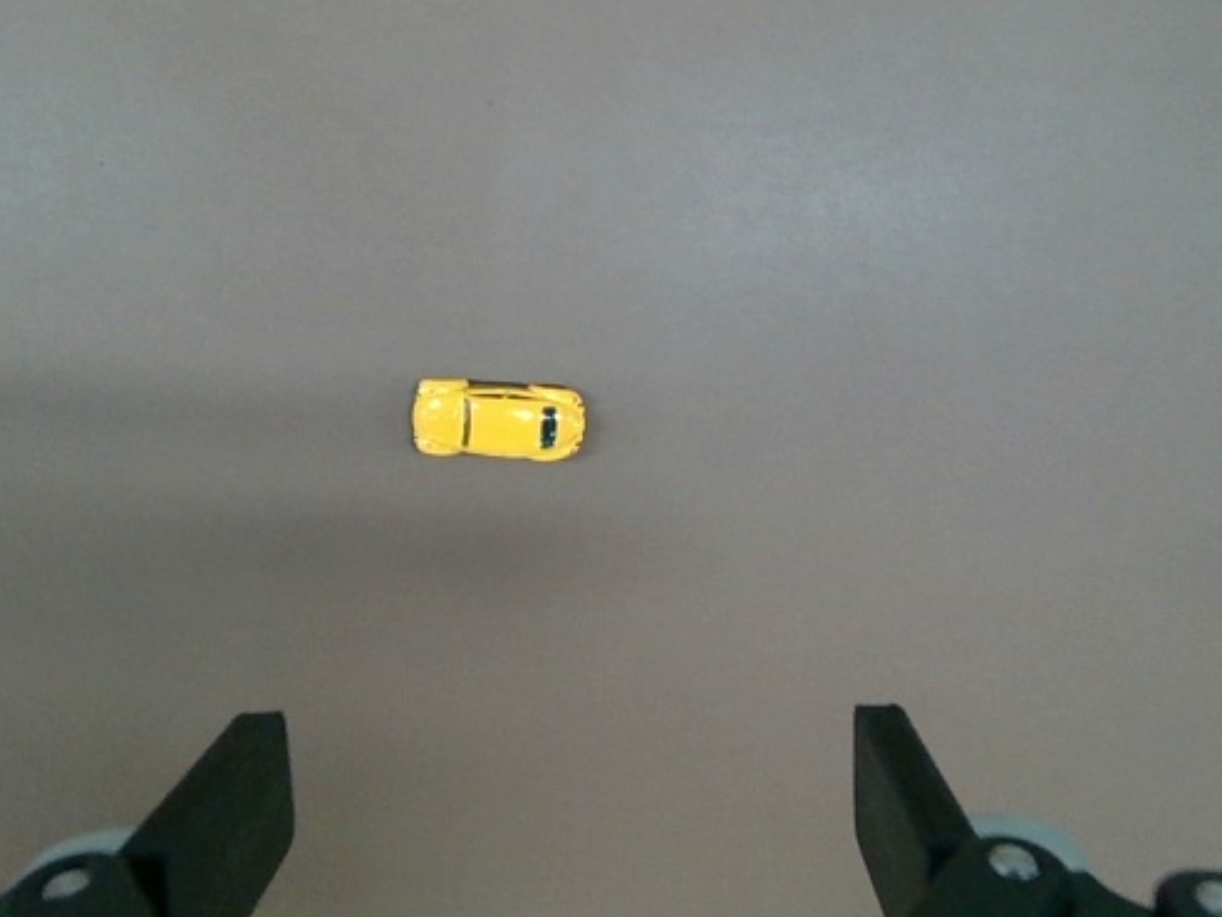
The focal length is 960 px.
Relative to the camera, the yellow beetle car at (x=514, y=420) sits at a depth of 574 mm.
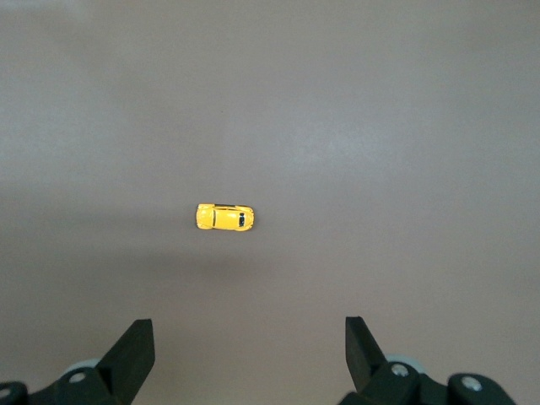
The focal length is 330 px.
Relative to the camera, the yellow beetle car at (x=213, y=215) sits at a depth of 585 mm.
